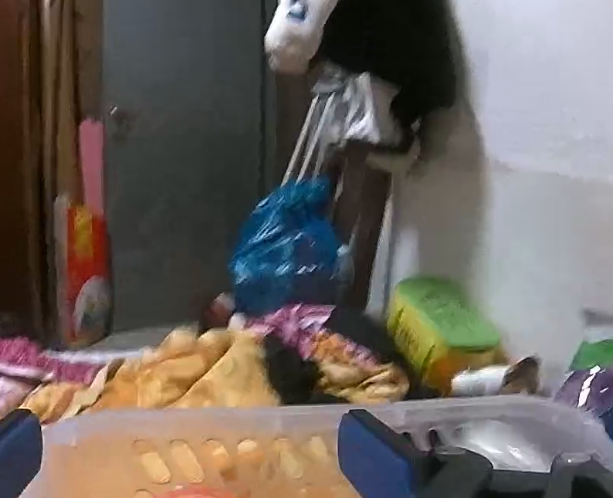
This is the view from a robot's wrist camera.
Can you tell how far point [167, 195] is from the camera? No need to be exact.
About 261cm
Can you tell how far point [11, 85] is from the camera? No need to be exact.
About 198cm
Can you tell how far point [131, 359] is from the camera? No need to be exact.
About 120cm
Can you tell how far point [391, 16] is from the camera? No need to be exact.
About 124cm
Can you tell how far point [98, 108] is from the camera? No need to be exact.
About 244cm
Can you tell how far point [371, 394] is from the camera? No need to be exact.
About 109cm
